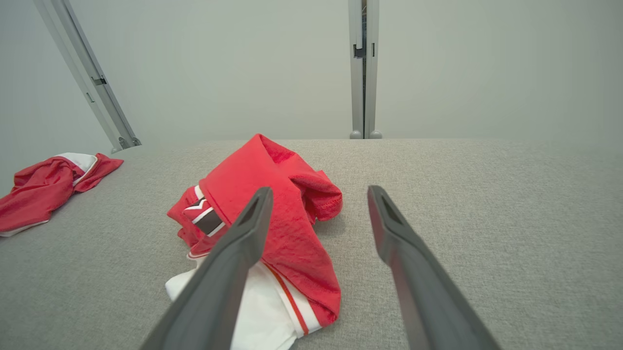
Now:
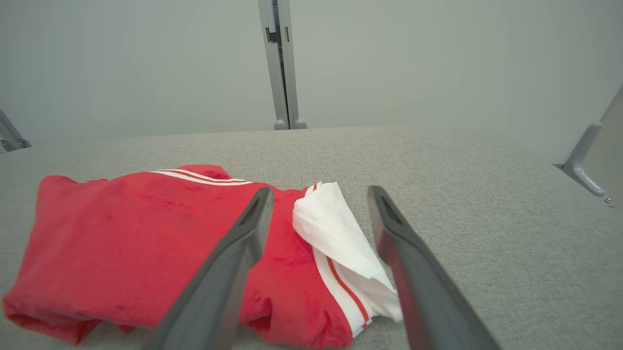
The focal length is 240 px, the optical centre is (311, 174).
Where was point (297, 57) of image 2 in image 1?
[380, 71]
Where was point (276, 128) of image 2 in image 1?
[350, 138]
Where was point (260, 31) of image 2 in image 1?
[347, 47]
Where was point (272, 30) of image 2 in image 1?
[359, 46]
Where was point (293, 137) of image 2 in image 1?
[387, 145]
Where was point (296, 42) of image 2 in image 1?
[380, 57]
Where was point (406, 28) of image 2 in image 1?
[499, 42]
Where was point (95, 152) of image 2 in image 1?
[212, 149]
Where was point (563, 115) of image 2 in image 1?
out of view
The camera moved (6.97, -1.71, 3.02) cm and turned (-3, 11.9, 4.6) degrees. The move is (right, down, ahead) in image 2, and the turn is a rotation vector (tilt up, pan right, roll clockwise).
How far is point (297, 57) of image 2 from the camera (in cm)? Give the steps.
Match in image 1: (380, 71)
Lens distortion: small
Corrected for the turn = (380, 71) rotated by (3, -11.9, -4.6) degrees = (321, 56)
Disparity in x = 321 - 297 = 24 px
Pixels from centre = 321 - 311 = 10 px
Depth = (focal length · move right - pixels from centre · move ahead) / disparity = (240 · 6.97 - 10 · 3.02) / 24 = (1672.8 - 30.2) / 24 = 1642.6 / 24 = 68.4 cm
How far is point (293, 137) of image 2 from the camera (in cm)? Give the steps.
Match in image 1: (387, 145)
Lens distortion: small
Corrected for the turn = (387, 145) rotated by (3, -11.9, -4.6) degrees = (332, 130)
Disparity in x = 332 - 293 = 39 px
Pixels from centre = 332 - 311 = 21 px
Depth = (focal length · move right - pixels from centre · move ahead) / disparity = (240 · 6.97 - 21 · 3.02) / 39 = (1672.8 - 63.42) / 39 = 1609.38 / 39 = 41.3 cm
